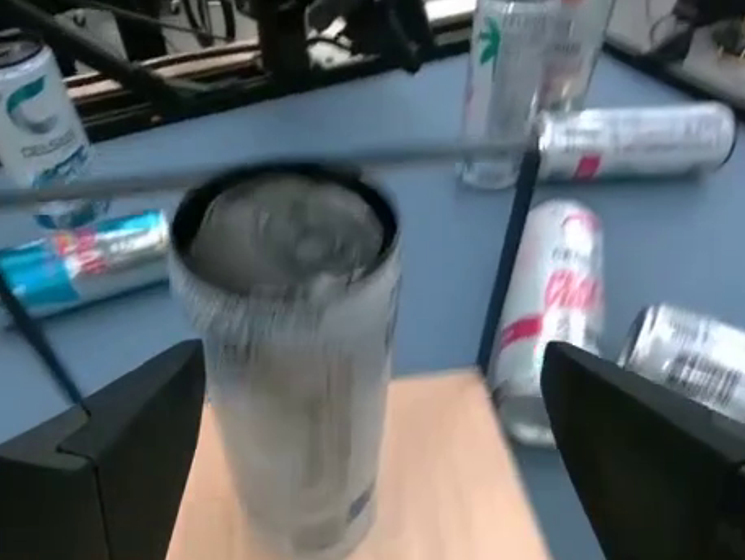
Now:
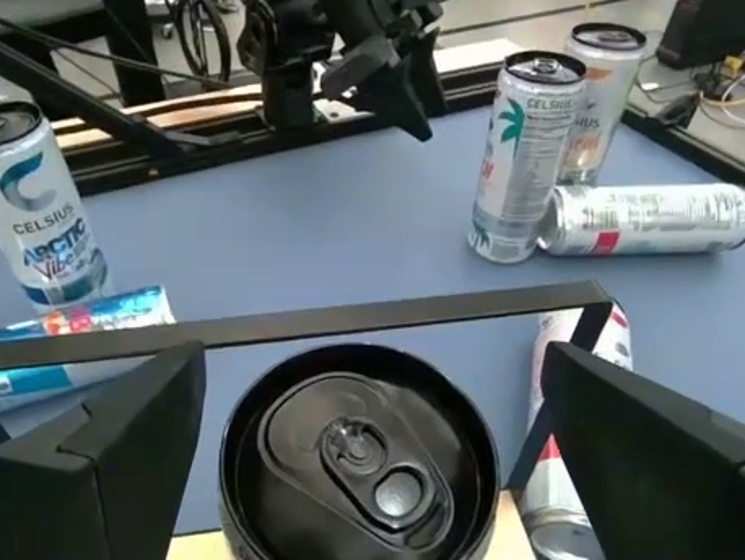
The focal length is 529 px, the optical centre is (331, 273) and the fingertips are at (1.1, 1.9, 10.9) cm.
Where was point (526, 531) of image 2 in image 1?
[495, 403]
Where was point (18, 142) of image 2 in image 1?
[22, 65]
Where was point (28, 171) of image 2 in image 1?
[32, 95]
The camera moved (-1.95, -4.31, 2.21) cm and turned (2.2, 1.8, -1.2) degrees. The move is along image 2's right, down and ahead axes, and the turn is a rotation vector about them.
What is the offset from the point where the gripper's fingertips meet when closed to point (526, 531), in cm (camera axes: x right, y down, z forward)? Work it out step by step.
Match in image 1: (495, 403)
Lens distortion: small
Corrected for the turn = (495, 403) rotated by (-2.2, -1.8, 1.2) degrees = (476, 427)
Disparity in y = 427 - 531 = -104 px
Pixels from centre = 427 - 273 = 154 px
Depth = (focal length * move down - pixels from centre * move ahead) / disparity = (529 * (-4.31) - 154 * 2.21) / (-104) = (-2279.99 - 340.34) / (-104) = -2620.33 / (-104) = 25.2 cm
Right of the camera ≈ 9.4 cm
Down from the camera ≈ 12.4 cm
From the fingertips = (right, down, depth) - fingertips = (9.4, 12.4, 25.2) - (1.1, 1.9, 10.9) = (8.3, 10.5, 14.3) cm
Between the fingers? no
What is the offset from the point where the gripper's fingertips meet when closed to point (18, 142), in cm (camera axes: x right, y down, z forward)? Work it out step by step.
Match in image 1: (22, 65)
Lens distortion: small
Corrected for the turn = (22, 65) rotated by (-2.2, -1.8, 1.2) degrees = (8, 78)
Disparity in y = 78 - 142 = -64 px
Pixels from centre = 78 - 273 = -195 px
Depth = (focal length * move down - pixels from centre * move ahead) / disparity = (529 * (-4.31) - (-195) * 2.21) / (-64) = (-2279.99 - (-430.95)) / (-64) = -1849.04 / (-64) = 28.9 cm
Right of the camera ≈ -17.3 cm
Down from the camera ≈ -7.3 cm
From the fingertips = (right, down, depth) - fingertips = (-17.3, -7.3, 28.9) - (1.1, 1.9, 10.9) = (-18.4, -9.2, 18.0) cm
Between the fingers? no
